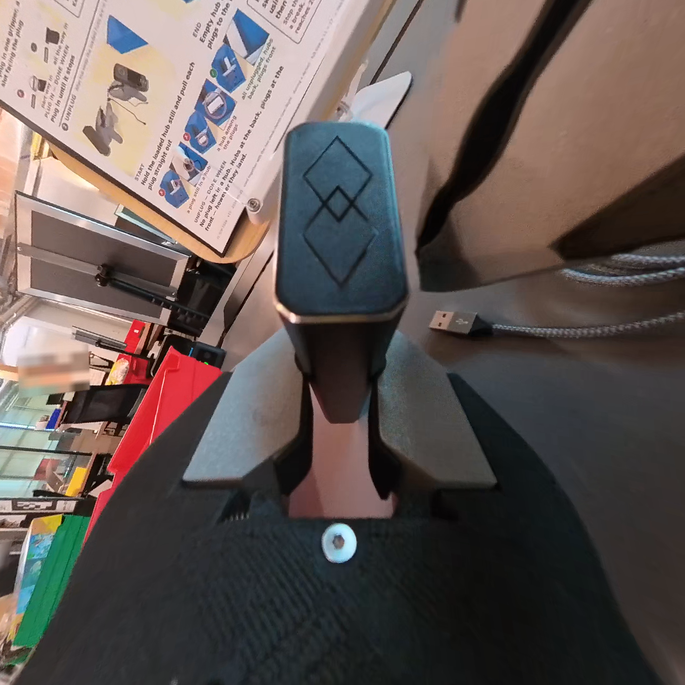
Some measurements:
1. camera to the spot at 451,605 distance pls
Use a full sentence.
In camera coordinates, the spot at 451,605 has a depth of 4.3 cm.
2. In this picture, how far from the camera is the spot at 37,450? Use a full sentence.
Seen from the camera, the spot at 37,450 lies at a depth of 491.6 cm.
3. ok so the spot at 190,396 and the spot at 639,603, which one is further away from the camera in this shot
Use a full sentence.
Of the pair the spot at 190,396 and the spot at 639,603, the one farther out is the spot at 190,396.
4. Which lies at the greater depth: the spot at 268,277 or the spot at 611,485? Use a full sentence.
Of the spot at 268,277 and the spot at 611,485, the more distant from the viewpoint is the spot at 268,277.
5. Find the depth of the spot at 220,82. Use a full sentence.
From the viewpoint of this photo, the spot at 220,82 is 25.4 cm away.
